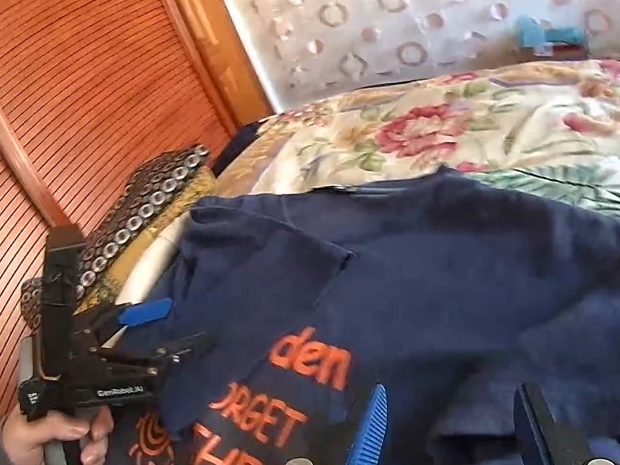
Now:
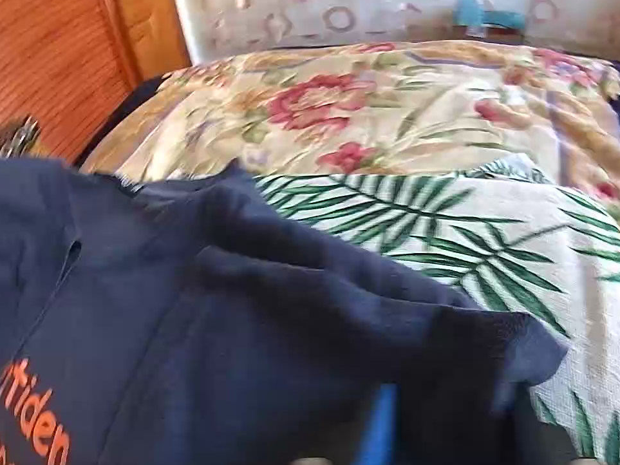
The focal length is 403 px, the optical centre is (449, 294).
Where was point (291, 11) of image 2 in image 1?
[363, 52]
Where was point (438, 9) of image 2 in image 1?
[502, 33]
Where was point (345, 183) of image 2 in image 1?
[528, 172]
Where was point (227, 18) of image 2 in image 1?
[303, 64]
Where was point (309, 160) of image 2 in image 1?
hidden
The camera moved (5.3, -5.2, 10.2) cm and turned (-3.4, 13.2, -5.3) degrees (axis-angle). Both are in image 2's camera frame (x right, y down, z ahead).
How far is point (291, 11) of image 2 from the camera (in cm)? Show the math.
In image 1: (363, 52)
Lens distortion: too large to triangulate
Estimated depth ≈ 141.4 cm
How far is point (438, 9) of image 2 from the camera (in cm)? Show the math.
In image 1: (502, 33)
Lens distortion: too large to triangulate
Estimated depth ≈ 142.4 cm
